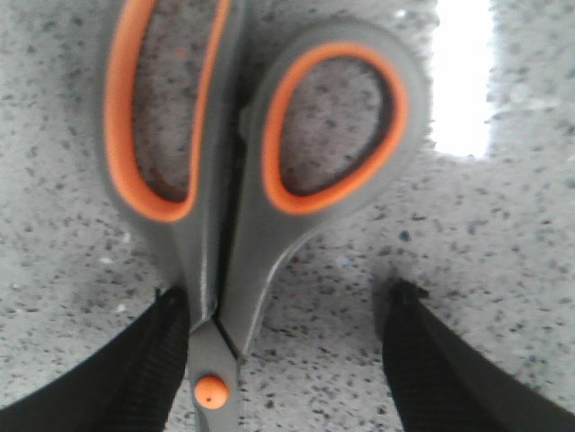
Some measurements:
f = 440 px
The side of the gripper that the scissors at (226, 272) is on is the left.
